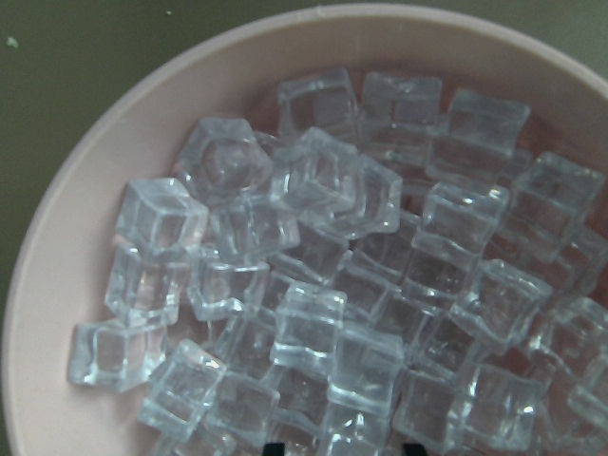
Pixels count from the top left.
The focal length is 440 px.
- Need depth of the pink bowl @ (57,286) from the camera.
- 14 centimeters
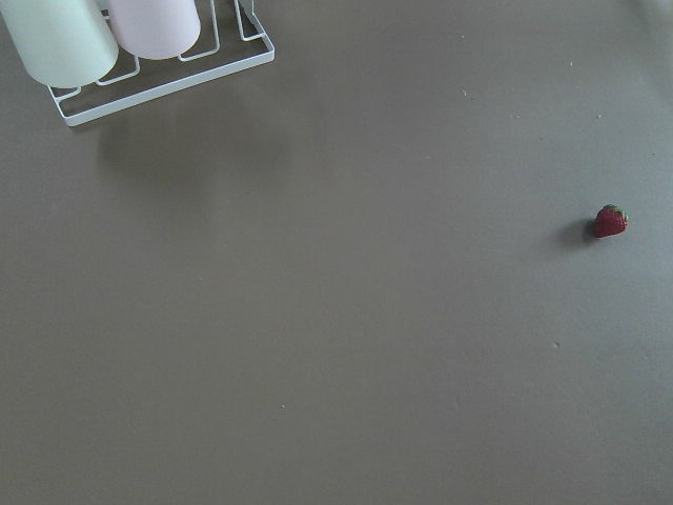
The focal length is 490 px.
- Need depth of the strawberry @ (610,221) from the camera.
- 53 centimeters
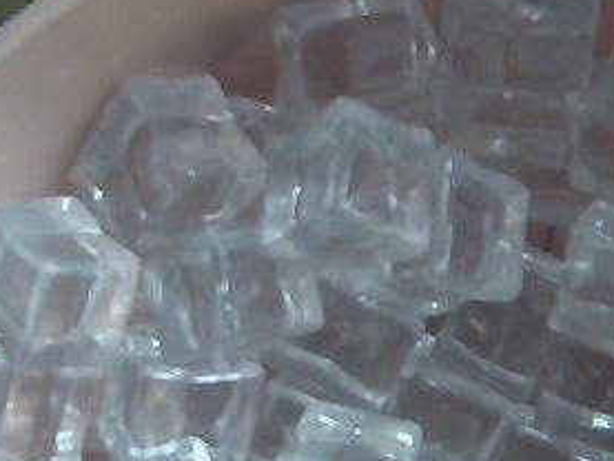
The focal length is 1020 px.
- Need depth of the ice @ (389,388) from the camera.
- 18 centimeters
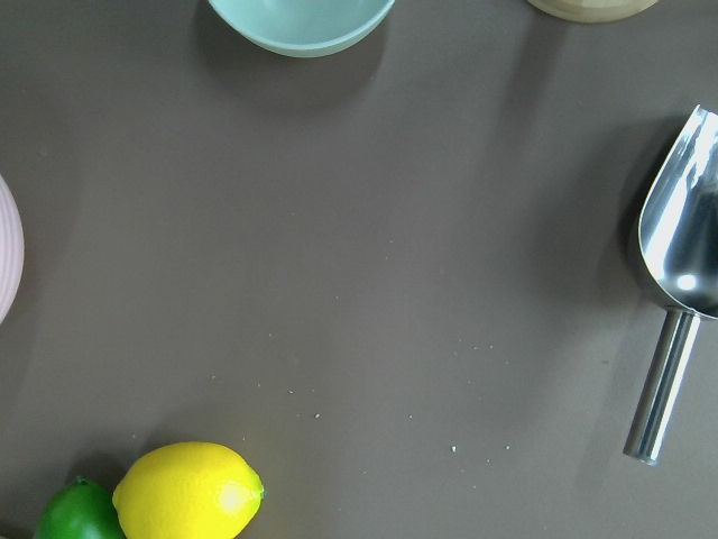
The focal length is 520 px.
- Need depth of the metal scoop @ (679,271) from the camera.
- 34 centimeters
